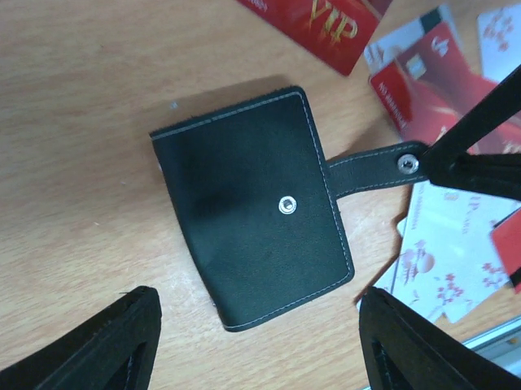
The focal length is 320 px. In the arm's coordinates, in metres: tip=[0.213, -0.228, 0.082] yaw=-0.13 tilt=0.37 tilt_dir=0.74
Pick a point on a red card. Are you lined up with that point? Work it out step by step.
Red card: at (335, 28)
Where the gripper would land: (231, 244)
Gap right in the picture ≈ 0.055 m
Gap up in the picture ≈ 0.103 m
Picture right, in the arm's axes = (cos(yaw), sin(yaw)) = (cos(-0.13), sin(-0.13)) = (0.992, -0.130)
Picture up, in the arm's axes = (-sin(yaw), cos(yaw)) = (0.130, 0.992)
Move = gap right × picture right + gap up × picture up = 0.055 × (0.992, -0.130) + 0.103 × (0.130, 0.992) = (0.068, 0.095) m
Target = tip + move = (0.213, -0.228) + (0.068, 0.095) = (0.281, -0.133) m
Distance to move = √(0.068² + 0.095²) = 0.117 m
Lined up (within 0.02 m)? 0.117 ≥ 0.02, so no
